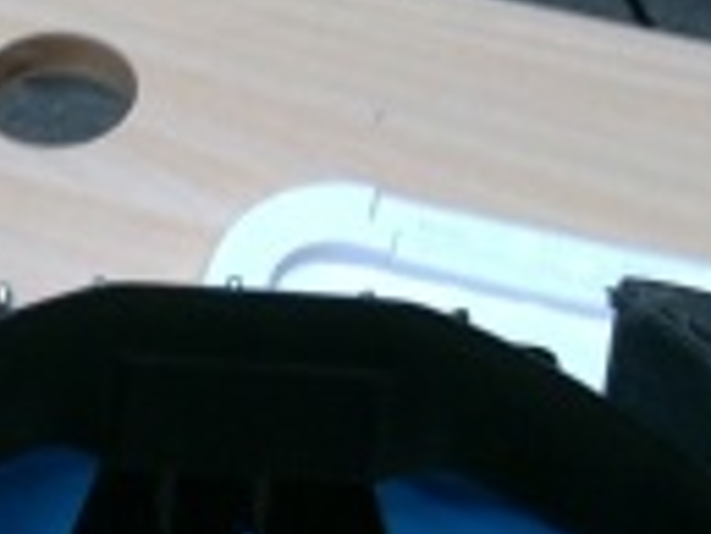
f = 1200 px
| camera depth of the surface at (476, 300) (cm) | 32 |
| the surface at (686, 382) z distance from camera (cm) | 9 |
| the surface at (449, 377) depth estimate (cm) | 7 |
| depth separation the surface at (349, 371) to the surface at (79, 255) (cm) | 25 |
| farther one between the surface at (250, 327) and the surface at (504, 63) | surface at (504, 63) |
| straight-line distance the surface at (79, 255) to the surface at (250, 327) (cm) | 26 |
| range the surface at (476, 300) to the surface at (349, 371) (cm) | 25 |
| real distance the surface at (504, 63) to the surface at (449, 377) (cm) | 32 |
